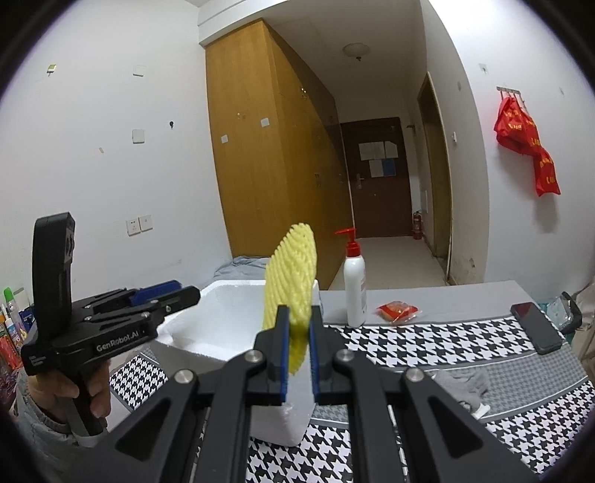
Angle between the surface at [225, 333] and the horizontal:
85°
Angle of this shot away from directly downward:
76°
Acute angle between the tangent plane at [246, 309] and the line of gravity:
6°
